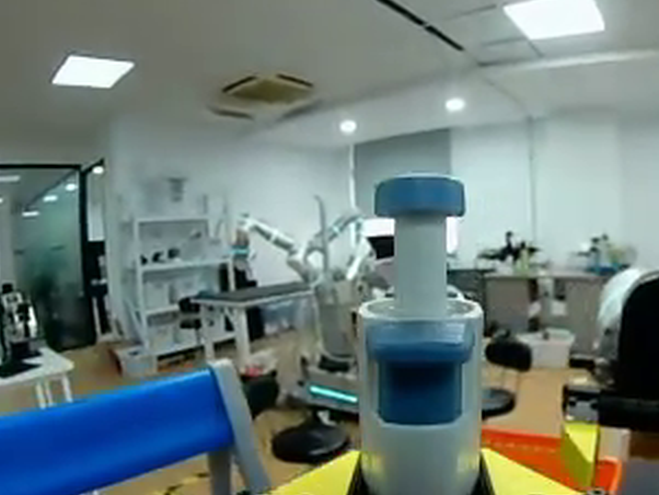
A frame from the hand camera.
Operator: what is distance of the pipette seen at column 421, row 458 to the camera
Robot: 0.08 meters
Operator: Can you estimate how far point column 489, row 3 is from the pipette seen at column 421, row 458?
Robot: 3.17 meters
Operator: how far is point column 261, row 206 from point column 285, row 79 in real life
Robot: 2.04 meters
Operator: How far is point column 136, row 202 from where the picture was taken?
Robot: 4.59 meters
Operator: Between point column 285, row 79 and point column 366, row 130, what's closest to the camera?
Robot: point column 285, row 79
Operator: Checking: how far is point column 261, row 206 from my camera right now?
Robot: 5.77 meters
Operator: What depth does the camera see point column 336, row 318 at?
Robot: 3.06 meters
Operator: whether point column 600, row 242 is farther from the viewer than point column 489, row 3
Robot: yes
